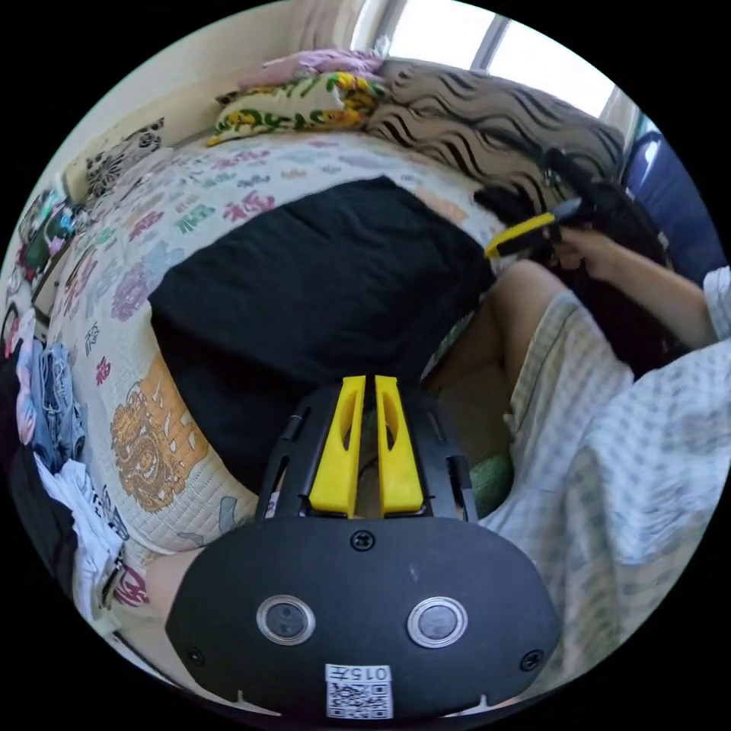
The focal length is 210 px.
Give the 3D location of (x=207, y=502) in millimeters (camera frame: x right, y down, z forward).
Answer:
(-200, 160, 193)

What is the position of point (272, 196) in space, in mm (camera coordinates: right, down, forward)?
(-214, -397, 356)

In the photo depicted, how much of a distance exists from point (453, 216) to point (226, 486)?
69.0cm

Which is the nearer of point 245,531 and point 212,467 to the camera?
point 245,531

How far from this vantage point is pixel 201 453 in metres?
0.202

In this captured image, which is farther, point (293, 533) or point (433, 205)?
point (433, 205)

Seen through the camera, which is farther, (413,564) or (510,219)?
(510,219)

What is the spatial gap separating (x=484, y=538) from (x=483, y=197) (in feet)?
2.716

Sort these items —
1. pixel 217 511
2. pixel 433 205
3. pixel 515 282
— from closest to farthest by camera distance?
1. pixel 217 511
2. pixel 515 282
3. pixel 433 205

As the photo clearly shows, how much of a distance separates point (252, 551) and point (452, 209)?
671mm

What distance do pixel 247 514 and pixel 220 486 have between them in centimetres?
5.5

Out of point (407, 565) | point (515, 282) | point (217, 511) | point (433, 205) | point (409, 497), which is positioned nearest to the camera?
point (407, 565)

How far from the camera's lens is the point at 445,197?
46.4 centimetres

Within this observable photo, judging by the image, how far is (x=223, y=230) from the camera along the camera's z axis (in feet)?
1.012

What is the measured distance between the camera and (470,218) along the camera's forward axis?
17.48 inches

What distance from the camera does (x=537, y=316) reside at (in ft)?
0.842

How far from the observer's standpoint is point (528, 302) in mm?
277

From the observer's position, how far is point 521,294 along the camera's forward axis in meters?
0.291

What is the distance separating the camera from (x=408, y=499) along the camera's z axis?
0.062 meters

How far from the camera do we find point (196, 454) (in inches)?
7.86

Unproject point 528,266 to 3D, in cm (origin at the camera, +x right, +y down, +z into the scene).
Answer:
(29.9, -19.8, 30.3)

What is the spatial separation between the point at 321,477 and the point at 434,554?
0.044 metres
